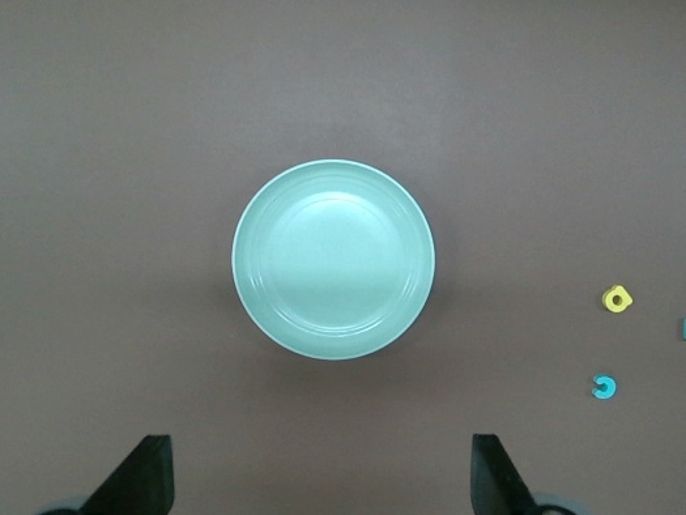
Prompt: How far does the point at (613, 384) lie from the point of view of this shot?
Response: About 52.8 centimetres from the camera.

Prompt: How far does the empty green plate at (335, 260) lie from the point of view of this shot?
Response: About 51.5 centimetres from the camera.

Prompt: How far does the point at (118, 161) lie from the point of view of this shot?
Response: About 51.2 centimetres from the camera.

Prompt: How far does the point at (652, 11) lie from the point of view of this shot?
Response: About 48.5 centimetres from the camera.

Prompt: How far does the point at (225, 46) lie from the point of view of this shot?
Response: About 49.7 centimetres from the camera.

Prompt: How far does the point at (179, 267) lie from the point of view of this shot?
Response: About 52.4 centimetres from the camera.

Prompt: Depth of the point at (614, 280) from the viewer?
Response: 51.8 centimetres.

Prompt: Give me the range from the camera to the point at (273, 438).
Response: It's 54.5 centimetres away.

